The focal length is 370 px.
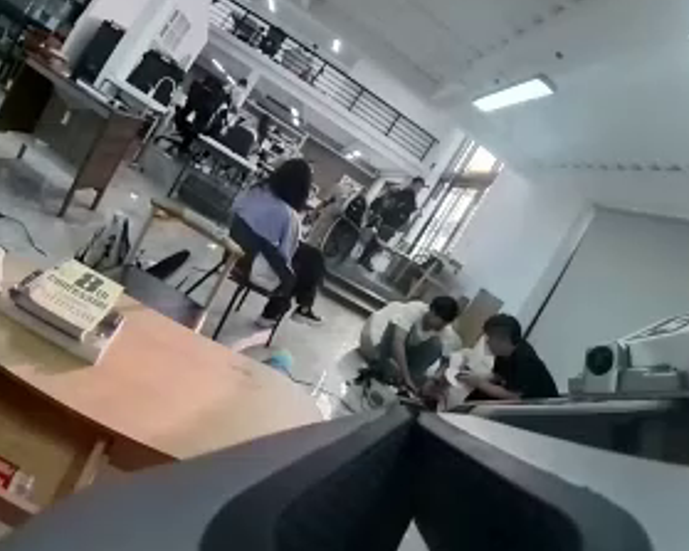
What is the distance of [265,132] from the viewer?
17.119 ft

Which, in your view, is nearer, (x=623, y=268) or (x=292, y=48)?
(x=623, y=268)

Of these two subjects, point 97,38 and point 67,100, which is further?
point 97,38

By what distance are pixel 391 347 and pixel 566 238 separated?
8.348 ft

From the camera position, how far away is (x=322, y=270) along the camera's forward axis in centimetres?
250.6

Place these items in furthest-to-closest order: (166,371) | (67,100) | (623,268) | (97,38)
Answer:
1. (97,38)
2. (623,268)
3. (67,100)
4. (166,371)

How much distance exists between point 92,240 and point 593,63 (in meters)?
3.37

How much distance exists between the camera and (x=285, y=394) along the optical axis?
1158 millimetres

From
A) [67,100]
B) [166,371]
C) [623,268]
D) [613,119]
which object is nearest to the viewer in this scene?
[166,371]

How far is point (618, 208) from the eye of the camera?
324.4cm

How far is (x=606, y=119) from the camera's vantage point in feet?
8.67

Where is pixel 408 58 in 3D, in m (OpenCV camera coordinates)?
(0.720, -2.640, 4.031)

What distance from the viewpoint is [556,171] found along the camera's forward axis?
4.28 m

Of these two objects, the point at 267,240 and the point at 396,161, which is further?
the point at 396,161

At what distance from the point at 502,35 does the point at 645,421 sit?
11.048 ft

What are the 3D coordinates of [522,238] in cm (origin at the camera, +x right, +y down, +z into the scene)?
(228.8, -45.3, 445.8)

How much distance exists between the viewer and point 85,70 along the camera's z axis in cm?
391.6

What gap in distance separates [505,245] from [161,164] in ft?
14.85

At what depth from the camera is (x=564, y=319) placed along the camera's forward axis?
3.55m

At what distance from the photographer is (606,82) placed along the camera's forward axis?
86.43 inches

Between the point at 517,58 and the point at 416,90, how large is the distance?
1691 millimetres

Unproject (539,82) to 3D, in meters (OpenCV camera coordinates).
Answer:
(1.403, -1.408, 2.269)

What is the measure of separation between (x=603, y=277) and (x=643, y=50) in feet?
7.66
